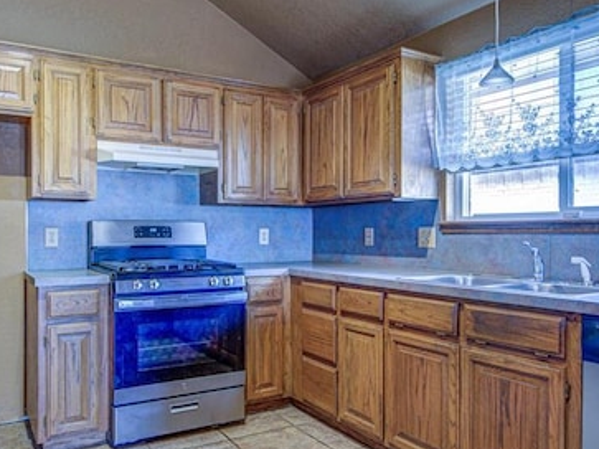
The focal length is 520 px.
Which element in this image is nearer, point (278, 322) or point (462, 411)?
point (462, 411)

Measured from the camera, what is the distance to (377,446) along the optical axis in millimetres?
2752

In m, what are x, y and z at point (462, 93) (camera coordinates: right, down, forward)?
(0.89, -0.72, 3.03)

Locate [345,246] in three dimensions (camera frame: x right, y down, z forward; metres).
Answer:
(0.33, 0.17, 3.89)

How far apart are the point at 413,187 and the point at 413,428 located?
51.3 inches

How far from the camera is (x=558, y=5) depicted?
2.62 metres

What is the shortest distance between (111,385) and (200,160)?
56.9 inches

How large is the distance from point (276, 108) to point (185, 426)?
2186mm

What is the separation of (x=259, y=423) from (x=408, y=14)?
2.60 m

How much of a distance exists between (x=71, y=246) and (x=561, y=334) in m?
2.71

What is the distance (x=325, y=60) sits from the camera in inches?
154

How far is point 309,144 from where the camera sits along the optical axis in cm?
376

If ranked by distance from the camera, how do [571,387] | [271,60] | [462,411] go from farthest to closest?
[271,60] > [462,411] > [571,387]

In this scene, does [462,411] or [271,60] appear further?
[271,60]

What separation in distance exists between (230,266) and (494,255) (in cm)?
148

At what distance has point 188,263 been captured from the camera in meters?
3.25

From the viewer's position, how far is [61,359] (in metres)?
2.64

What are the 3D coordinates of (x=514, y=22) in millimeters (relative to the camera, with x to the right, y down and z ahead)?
(1076, -1020, 2810)

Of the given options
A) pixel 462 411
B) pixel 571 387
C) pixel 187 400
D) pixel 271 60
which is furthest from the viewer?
pixel 271 60

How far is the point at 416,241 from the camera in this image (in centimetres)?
333

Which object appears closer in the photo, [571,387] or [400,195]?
[571,387]

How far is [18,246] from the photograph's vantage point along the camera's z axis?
10.0 feet

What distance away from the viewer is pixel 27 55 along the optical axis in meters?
2.83
